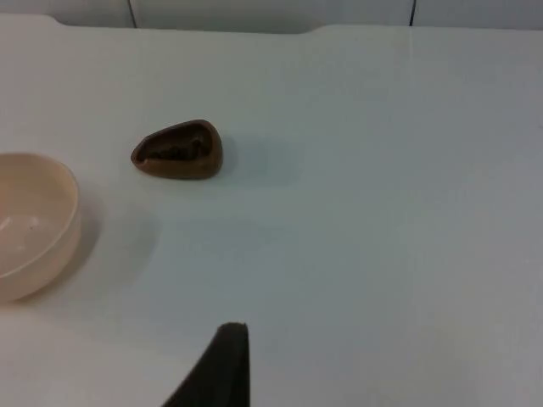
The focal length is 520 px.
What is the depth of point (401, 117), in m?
0.592
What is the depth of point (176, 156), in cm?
54.1
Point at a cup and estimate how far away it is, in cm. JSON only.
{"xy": [178, 152], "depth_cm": 54.3}
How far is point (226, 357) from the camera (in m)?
0.098
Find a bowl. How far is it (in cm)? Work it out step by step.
Pixel: (30, 220)
Opposite edges: (41, 155), (41, 288)
Apparent size = 288 - 155 = 133 px
True size ≈ 12.3 cm
Distance from the camera = focal length * true size / apparent size = 520 * 12.3 / 133 = 48.1 cm
